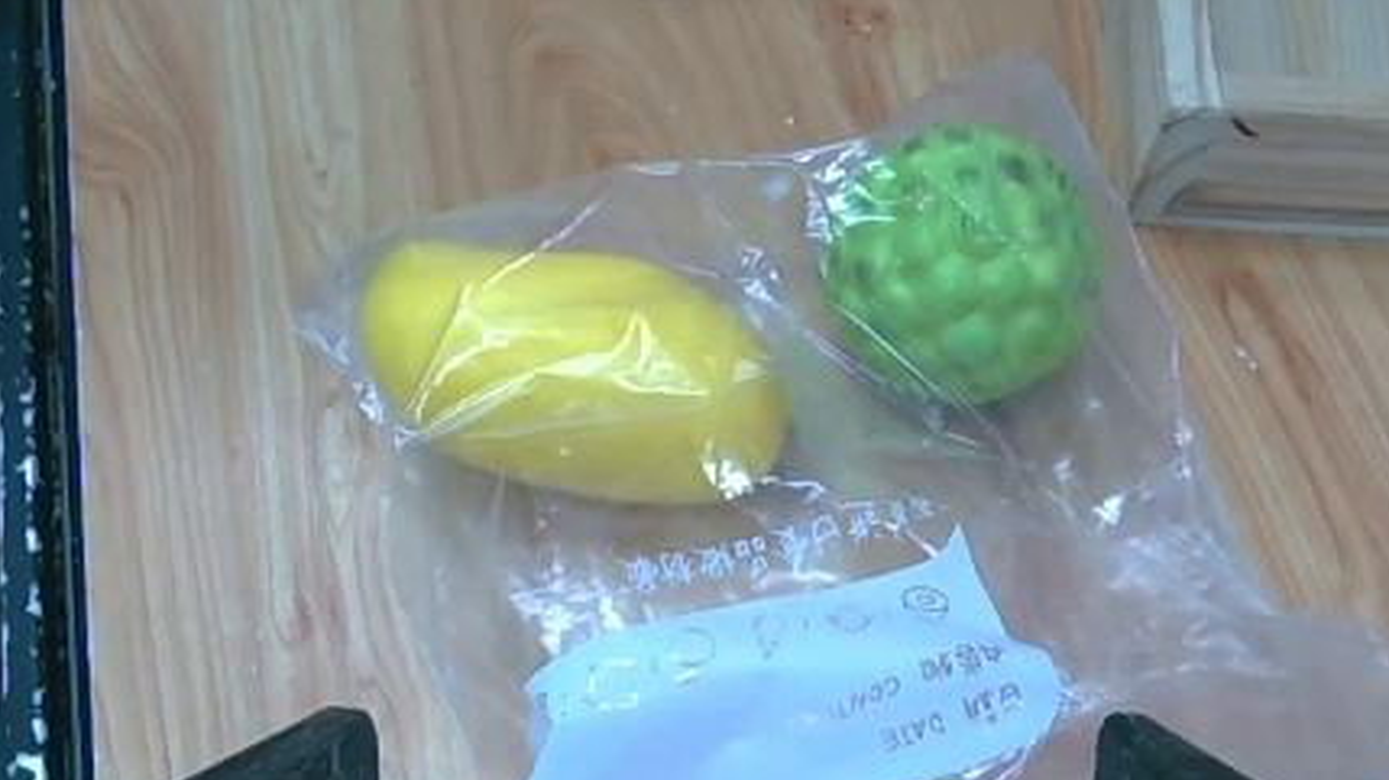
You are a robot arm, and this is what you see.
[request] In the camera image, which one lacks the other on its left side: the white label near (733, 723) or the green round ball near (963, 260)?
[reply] the white label
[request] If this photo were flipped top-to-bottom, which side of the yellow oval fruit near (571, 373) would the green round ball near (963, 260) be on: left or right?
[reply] right
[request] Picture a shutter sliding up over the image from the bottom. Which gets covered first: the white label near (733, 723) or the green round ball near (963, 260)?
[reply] the white label
